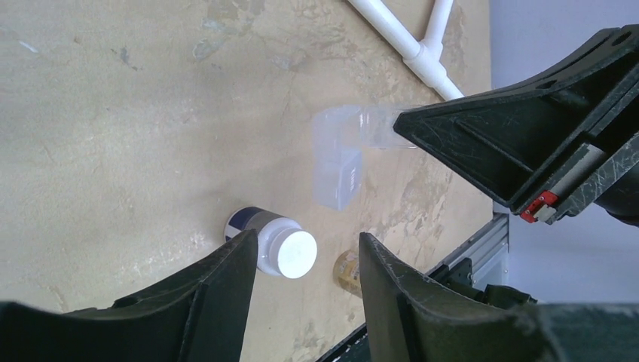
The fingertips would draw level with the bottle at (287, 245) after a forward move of 5.1 centimetres.
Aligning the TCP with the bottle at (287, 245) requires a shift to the left.
